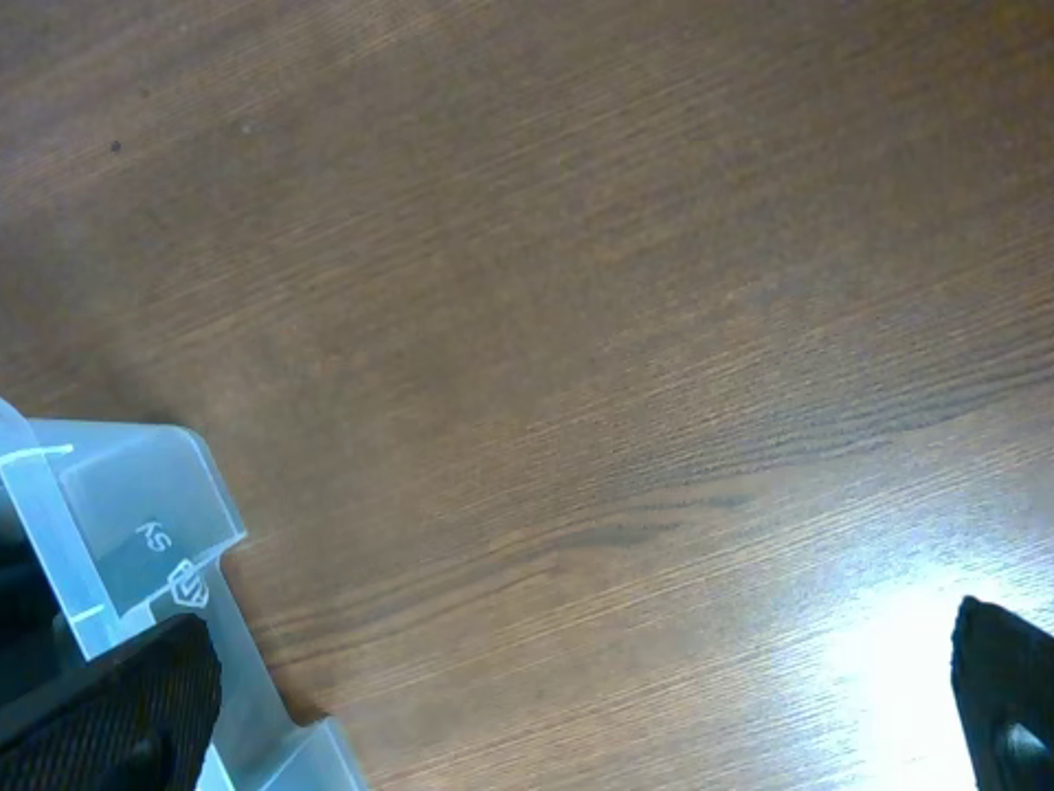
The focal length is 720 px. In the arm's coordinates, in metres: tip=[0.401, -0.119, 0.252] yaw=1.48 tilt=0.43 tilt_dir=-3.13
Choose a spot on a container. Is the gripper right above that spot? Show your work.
Container: pixel (104, 491)
Going straight down, the gripper lands at: (581, 461)
Offset right in the picture ~ -0.174 m
Offset up in the picture ~ -0.003 m
Picture right, in the arm's axes = (cos(yaw), sin(yaw)) = (cos(1.48), sin(1.48)) = (0.091, 0.996)
Picture up, in the arm's axes = (-sin(yaw), cos(yaw)) = (-0.996, 0.091)
Move = offset right * picture right + offset up * picture up = -0.174 * (0.091, 0.996) + (-0.003) * (-0.996, 0.091) = (-0.013, -0.174) m
Goal = tip + move = (0.401, -0.119) + (-0.013, -0.174) = (0.388, -0.293) m
Length of the move = sqrt((-0.013)**2 + (-0.174)**2) = 0.174 m
Lined up (within 0.02 m)? 0.174 >= 0.02, so no
